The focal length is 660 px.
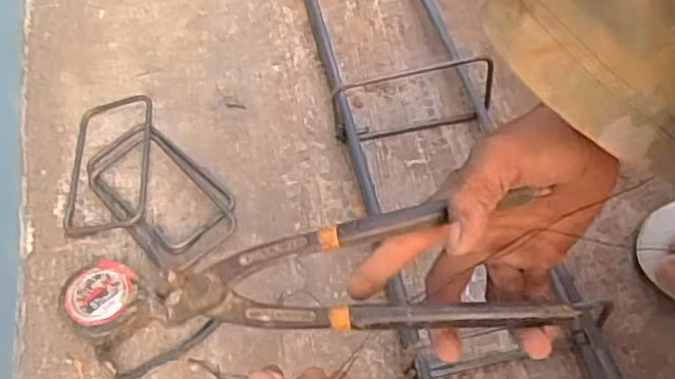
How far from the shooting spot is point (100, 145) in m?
0.673

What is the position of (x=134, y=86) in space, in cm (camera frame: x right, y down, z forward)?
(-21.8, -11.1, 71.0)

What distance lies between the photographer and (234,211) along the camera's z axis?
0.610 metres

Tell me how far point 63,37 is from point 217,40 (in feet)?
0.584

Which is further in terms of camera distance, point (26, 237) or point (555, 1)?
point (26, 237)

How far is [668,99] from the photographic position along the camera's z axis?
281 millimetres

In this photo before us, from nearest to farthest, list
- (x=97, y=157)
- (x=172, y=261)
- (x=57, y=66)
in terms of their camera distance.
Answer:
(x=172, y=261)
(x=97, y=157)
(x=57, y=66)

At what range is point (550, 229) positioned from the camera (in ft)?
1.229

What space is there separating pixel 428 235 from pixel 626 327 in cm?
25.8

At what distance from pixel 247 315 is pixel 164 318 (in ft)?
0.139

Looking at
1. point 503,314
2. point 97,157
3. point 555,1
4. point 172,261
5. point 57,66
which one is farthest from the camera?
point 57,66

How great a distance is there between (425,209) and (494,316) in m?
0.065

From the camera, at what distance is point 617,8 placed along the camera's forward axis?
23.0cm

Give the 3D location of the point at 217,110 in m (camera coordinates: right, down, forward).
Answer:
(-0.124, -0.082, 0.687)

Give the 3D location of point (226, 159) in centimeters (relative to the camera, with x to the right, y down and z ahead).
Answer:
(-10.8, -2.9, 64.7)

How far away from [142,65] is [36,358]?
1.089 feet

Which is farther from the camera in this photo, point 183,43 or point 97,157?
point 183,43

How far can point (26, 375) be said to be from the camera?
0.537 meters

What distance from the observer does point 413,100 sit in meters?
0.675

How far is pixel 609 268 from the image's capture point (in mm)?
553

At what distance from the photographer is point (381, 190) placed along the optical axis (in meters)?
0.617

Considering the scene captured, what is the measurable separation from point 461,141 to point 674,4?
39.9 centimetres

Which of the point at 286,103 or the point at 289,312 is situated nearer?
the point at 289,312
